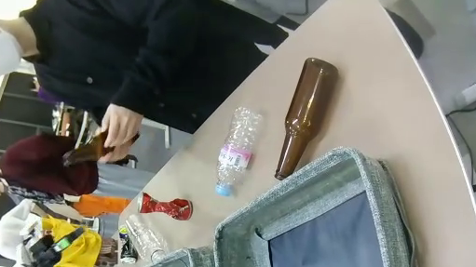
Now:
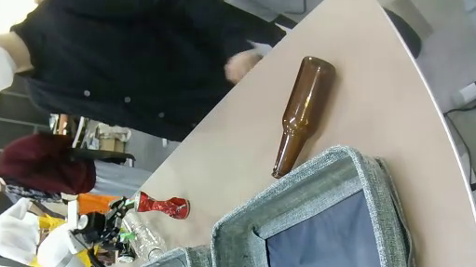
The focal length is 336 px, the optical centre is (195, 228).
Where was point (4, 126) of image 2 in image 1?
[6, 127]
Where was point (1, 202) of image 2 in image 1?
[4, 203]
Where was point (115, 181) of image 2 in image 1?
[118, 183]
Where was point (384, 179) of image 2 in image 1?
[386, 180]
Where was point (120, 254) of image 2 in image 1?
[123, 255]
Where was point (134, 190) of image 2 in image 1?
[137, 191]
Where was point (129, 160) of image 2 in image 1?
[131, 161]
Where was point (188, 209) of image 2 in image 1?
[191, 211]
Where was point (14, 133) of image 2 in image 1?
[17, 134]
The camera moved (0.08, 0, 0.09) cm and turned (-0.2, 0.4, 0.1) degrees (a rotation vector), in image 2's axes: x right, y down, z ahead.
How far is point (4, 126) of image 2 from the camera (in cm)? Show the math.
Same point in image 1: (6, 127)
Lens distortion: too large to triangulate
Depth by eye ≈ 580.0 cm
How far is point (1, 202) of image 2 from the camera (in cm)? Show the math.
Same point in image 1: (4, 203)
Lens distortion: too large to triangulate
Depth by eye ≈ 547.9 cm
